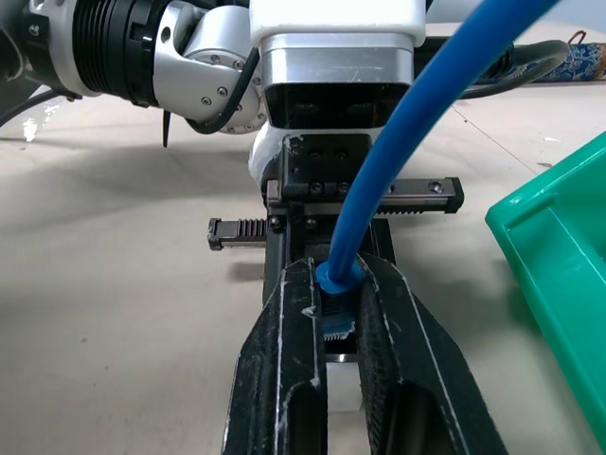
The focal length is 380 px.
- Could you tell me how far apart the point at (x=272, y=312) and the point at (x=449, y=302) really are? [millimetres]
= 124
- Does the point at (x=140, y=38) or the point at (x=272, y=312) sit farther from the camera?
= point at (x=140, y=38)
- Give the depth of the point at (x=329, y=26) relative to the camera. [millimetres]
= 97
